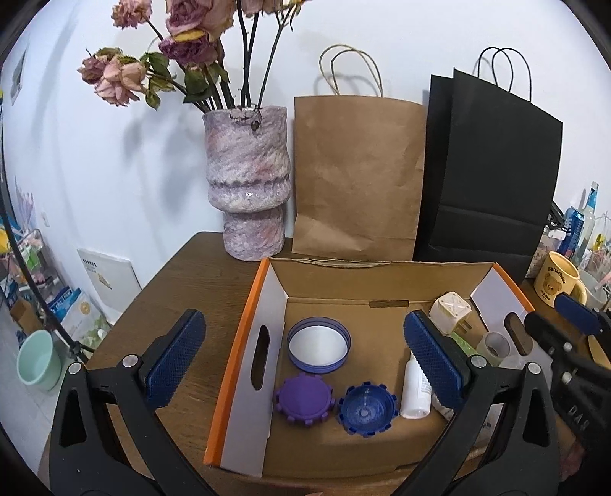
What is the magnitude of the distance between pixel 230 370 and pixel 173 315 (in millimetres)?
175

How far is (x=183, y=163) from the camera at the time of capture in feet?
1.40

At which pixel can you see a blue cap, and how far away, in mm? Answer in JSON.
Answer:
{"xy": [365, 410], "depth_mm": 167}

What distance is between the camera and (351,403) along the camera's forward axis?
170mm

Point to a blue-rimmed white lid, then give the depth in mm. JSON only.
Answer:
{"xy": [319, 349], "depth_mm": 232}

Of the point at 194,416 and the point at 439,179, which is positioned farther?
the point at 439,179

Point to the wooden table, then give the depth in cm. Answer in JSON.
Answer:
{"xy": [172, 305], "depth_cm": 28.3}

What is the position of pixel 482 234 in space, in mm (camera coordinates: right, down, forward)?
(277, -11, 289)

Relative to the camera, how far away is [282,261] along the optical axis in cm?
27.1

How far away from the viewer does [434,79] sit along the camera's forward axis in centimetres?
26.0

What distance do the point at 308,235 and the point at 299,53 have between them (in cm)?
31.7

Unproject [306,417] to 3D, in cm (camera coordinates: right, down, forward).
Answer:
(0.2, 14.6, 15.5)

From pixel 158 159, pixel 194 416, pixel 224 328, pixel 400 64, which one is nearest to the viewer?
pixel 194 416

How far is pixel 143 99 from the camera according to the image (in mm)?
360

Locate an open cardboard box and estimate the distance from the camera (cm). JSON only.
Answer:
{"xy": [336, 281], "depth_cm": 28.3}

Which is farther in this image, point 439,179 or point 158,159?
point 158,159

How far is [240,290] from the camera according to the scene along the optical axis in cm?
32.1

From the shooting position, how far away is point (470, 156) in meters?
0.24

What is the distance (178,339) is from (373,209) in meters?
0.32

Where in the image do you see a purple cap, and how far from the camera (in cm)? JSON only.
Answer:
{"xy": [304, 397], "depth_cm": 17.1}

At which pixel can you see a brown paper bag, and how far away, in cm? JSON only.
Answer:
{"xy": [359, 179], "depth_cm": 33.3}

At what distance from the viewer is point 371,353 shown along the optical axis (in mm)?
231

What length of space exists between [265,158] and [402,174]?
0.20 meters
